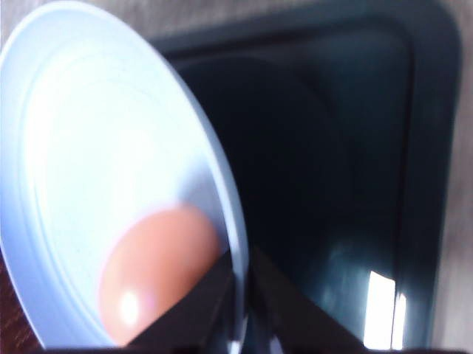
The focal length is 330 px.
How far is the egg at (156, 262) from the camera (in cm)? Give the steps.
Physical size ≈ 5.5 cm
Opposite edges: (99, 310), (208, 219)
Size in pixels = sqrt((208 - 99)^2 + (310 - 219)^2) = 142 px
Distance from the camera = focal length * physical size / size in pixels = 330 * 5.5 / 142 = 12.8 cm
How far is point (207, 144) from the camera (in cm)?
9.0
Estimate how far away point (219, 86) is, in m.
0.148
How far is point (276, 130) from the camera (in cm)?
13.4
